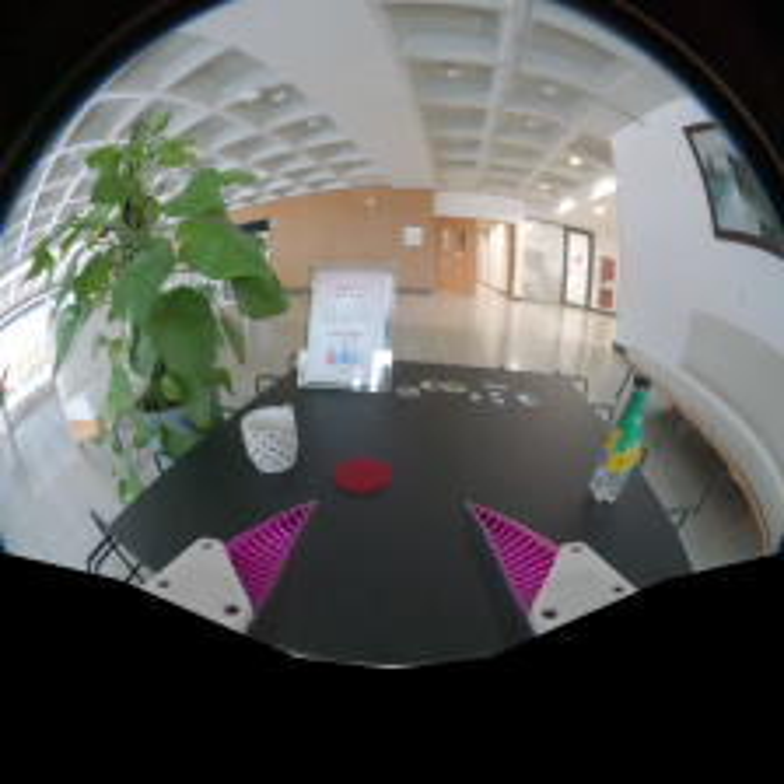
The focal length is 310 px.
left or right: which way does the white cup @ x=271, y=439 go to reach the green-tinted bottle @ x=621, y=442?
right
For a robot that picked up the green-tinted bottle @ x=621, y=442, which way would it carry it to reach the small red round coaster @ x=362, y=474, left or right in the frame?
left
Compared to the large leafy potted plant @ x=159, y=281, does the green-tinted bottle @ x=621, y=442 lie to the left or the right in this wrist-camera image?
right
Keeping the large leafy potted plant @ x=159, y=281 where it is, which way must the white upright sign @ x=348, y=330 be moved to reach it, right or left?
left
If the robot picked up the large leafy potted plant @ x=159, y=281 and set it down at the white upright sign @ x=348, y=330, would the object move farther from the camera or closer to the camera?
farther
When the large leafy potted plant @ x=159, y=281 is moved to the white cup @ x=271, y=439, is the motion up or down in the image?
down
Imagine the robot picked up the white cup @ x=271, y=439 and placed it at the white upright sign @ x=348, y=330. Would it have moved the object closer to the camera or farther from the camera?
farther
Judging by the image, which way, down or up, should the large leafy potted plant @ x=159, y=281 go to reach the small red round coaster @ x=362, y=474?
down
